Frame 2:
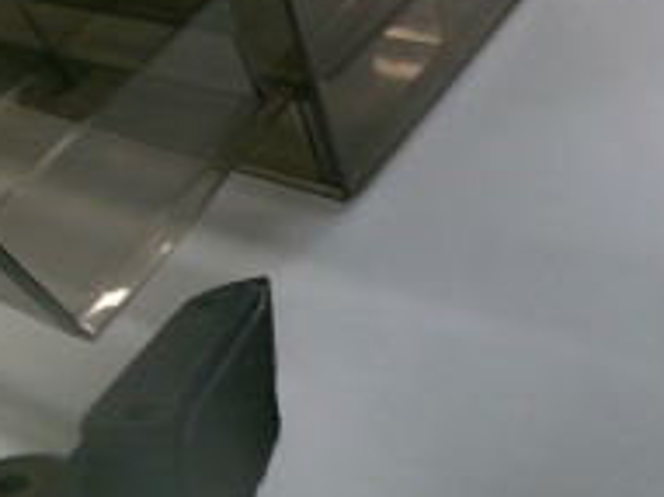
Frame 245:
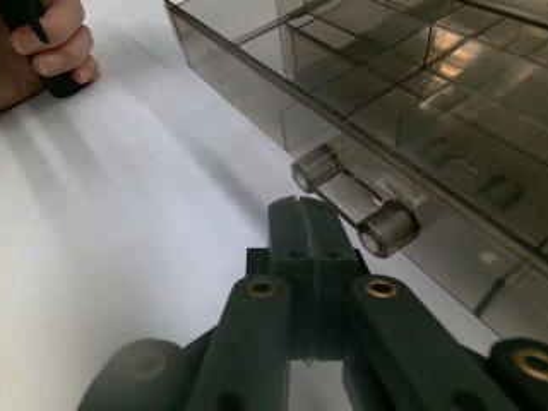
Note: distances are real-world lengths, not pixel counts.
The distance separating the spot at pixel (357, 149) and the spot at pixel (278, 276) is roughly 3 cm.
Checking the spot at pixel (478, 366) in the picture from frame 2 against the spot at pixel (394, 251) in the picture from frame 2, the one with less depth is the spot at pixel (478, 366) in the picture from frame 2.
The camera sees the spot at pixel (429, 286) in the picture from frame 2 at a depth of 17 cm.
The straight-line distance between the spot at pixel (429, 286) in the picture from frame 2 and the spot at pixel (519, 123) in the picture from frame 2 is 6 cm.
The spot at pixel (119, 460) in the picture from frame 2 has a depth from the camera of 7 cm.
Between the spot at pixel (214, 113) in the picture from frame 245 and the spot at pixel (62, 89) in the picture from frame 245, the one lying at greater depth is the spot at pixel (62, 89) in the picture from frame 245.
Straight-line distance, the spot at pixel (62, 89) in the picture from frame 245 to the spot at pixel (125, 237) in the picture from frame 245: 14 cm.
